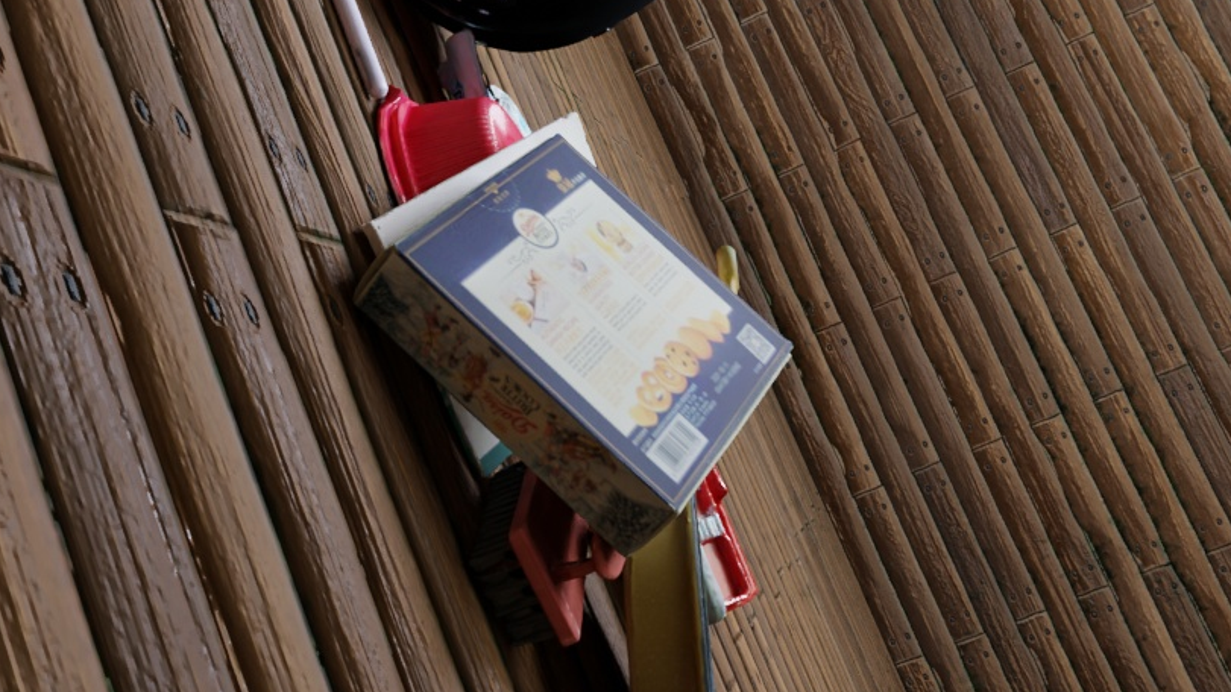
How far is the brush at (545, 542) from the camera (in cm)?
71.5
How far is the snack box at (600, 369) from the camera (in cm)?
71.5
